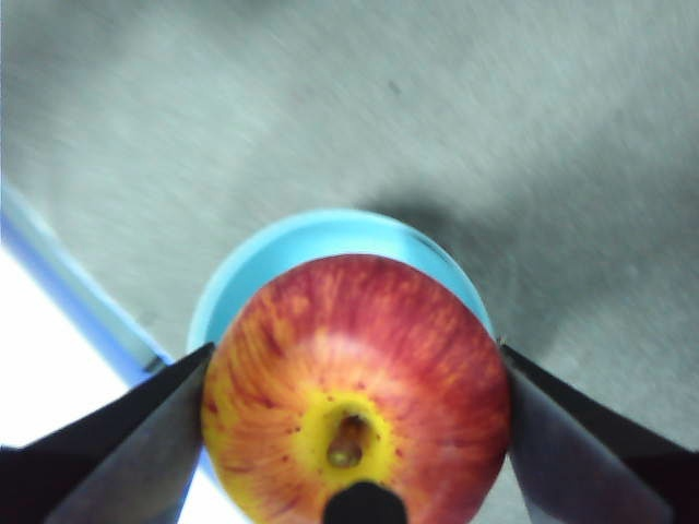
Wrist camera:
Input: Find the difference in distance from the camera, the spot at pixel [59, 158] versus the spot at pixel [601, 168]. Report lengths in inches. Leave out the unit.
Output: 1.7
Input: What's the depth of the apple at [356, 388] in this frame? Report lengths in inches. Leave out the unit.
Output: 3.8
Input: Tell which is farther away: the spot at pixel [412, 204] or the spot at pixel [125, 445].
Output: spot at pixel [412, 204]
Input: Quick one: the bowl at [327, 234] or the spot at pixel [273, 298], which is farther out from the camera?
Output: bowl at [327, 234]
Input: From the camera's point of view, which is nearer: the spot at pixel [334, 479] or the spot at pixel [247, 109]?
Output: spot at pixel [334, 479]
